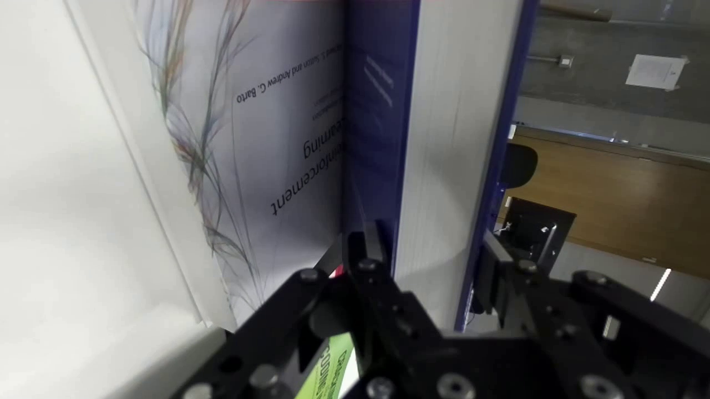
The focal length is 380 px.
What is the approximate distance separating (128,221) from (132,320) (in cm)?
6.1

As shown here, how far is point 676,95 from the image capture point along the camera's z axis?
2.805 meters

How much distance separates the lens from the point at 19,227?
0.504ft

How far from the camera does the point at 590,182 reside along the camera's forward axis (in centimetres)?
333.0

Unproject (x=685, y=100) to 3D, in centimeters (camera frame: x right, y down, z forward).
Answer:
(247.3, -72.5, 279.8)

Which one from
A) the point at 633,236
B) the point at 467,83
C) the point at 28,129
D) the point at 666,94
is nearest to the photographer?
the point at 467,83

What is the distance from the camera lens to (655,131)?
2965 mm

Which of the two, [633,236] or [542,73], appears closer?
[542,73]

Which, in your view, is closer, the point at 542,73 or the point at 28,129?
the point at 28,129

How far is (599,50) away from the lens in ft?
9.498

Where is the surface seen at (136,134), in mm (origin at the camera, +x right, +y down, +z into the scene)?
(-101, -30, 179)

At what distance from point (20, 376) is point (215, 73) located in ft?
0.529

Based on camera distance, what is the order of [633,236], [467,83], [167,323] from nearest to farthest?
[467,83], [167,323], [633,236]

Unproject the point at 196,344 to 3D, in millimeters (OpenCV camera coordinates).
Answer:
(-110, 105, 274)

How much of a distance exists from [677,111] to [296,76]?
3.662 metres

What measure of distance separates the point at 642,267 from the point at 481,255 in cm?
432.0

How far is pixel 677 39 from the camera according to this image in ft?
8.846

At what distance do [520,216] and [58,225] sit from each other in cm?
260.3

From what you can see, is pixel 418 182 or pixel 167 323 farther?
pixel 167 323

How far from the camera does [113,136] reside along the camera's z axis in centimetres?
17.7

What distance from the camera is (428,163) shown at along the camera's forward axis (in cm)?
13.5

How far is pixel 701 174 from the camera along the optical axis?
301.8 centimetres

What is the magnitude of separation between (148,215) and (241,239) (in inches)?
2.00
